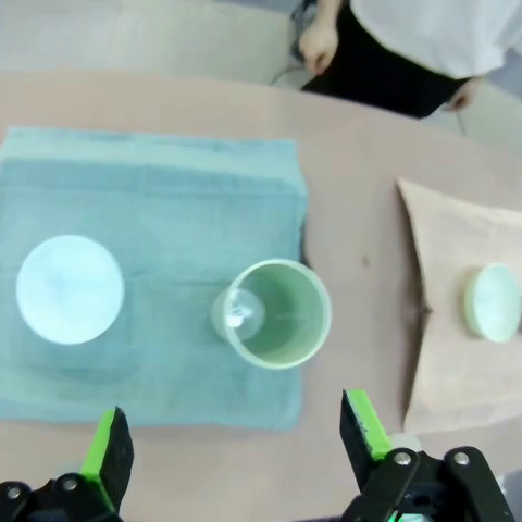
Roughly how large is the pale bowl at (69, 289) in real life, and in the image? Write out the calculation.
Physical span ~ 12.4 cm
Edges: (70, 235), (70, 344)
Apparent span = 344 - 235 = 109 px
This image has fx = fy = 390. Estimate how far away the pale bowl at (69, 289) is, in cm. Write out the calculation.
Depth = focal length * physical span / apparent span = 390 * 12.4 / 109 = 44.4 cm
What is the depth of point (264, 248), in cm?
48.8
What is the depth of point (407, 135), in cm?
60.0
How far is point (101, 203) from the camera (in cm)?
45.4
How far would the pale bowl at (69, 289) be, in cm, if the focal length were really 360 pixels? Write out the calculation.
Depth = focal length * physical span / apparent span = 360 * 12.4 / 109 = 41.0 cm
